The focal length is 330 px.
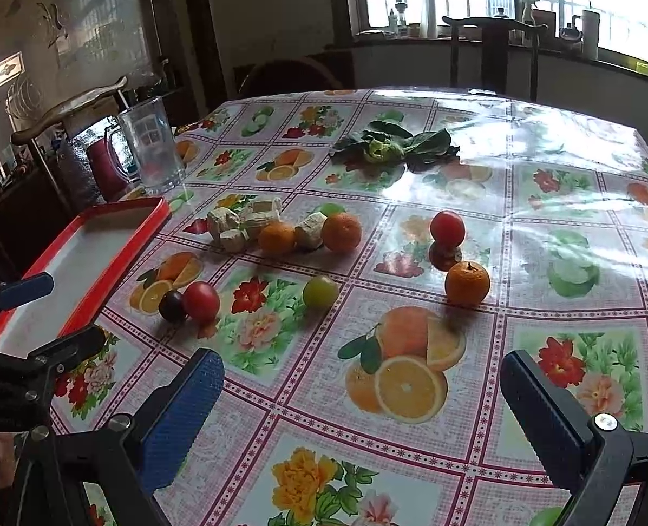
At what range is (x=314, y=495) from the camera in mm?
154

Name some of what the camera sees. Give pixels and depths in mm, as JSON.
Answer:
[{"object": "green fruit", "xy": [321, 291], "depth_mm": 249}]

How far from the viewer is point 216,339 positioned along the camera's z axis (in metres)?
0.253

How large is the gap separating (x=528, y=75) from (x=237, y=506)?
161.6 cm

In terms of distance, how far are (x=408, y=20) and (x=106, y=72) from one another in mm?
1550

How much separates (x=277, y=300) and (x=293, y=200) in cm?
15.9

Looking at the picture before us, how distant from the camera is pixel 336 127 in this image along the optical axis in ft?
1.668

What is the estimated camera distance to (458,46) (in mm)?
1151

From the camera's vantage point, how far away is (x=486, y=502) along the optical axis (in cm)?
12.9

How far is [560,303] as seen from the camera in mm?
206

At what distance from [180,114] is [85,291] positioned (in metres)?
1.522

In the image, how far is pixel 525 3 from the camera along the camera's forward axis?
96.6 centimetres

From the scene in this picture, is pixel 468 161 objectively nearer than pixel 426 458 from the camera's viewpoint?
No

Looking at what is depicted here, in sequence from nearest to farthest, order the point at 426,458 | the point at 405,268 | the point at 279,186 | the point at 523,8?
the point at 426,458
the point at 405,268
the point at 279,186
the point at 523,8

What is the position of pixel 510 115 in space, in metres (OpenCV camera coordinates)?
(0.289, -0.235, 0.429)

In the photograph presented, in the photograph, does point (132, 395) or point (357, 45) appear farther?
point (357, 45)

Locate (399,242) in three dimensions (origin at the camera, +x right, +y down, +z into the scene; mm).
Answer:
(70, -19, 304)

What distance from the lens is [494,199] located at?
1.066ft
